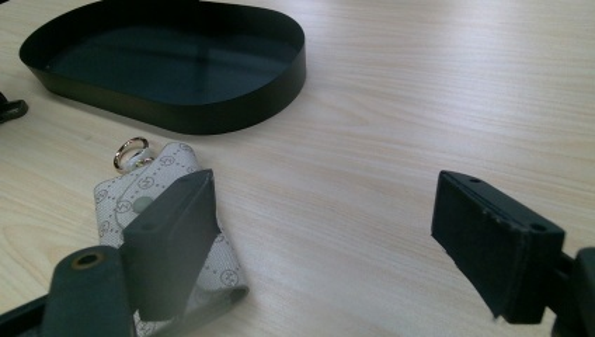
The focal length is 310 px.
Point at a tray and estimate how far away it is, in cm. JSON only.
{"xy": [211, 106], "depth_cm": 21.3}
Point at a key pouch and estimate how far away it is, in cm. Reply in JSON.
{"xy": [132, 204], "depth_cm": 16.1}
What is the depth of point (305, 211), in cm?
18.3
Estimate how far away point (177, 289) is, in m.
0.071
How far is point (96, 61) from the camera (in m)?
0.325
